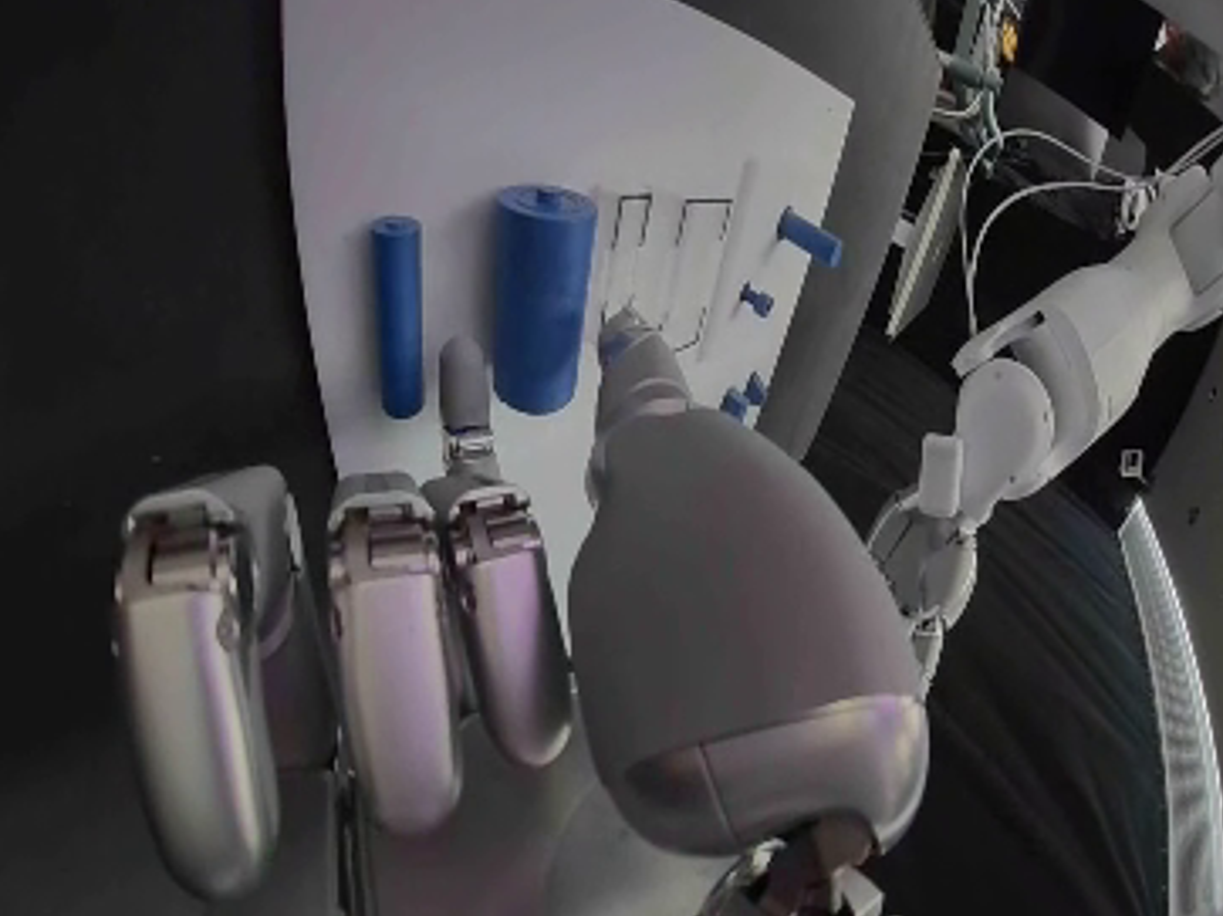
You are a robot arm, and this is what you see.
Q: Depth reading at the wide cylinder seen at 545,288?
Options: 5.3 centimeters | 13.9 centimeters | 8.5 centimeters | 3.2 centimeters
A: 13.9 centimeters
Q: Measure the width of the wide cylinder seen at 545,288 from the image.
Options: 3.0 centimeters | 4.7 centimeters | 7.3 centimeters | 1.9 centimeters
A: 3.0 centimeters
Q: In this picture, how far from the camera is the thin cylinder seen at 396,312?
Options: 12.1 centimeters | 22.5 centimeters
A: 12.1 centimeters
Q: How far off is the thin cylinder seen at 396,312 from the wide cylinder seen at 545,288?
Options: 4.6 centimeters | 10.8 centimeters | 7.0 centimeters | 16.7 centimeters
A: 4.6 centimeters
